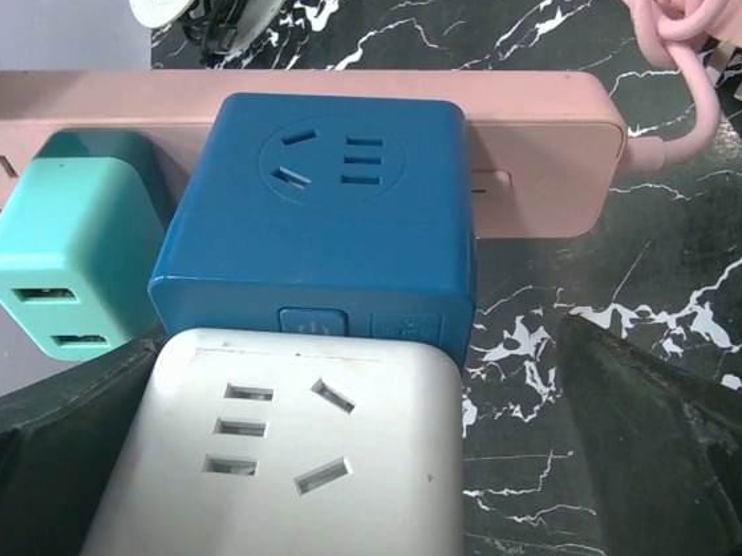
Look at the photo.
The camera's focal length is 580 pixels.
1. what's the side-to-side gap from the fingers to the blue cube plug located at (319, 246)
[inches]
Something like 0.5 in left.
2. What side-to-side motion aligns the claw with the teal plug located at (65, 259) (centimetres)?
6.7 cm left.
